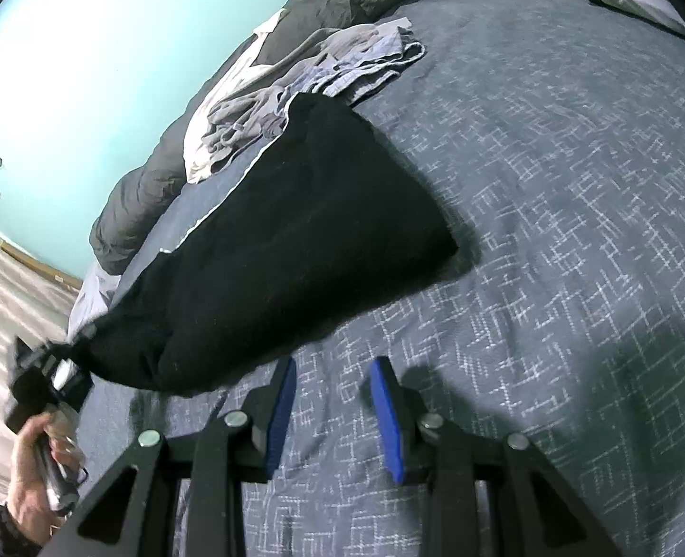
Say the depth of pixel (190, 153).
Roughly 68.4 centimeters from the viewpoint.
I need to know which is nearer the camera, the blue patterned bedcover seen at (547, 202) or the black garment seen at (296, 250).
The blue patterned bedcover is nearer the lens.
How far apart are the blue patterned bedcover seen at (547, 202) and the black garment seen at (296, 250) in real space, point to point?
It comes to 14.8 centimeters.
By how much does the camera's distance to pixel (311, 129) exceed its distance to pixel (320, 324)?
7.9 centimeters behind.
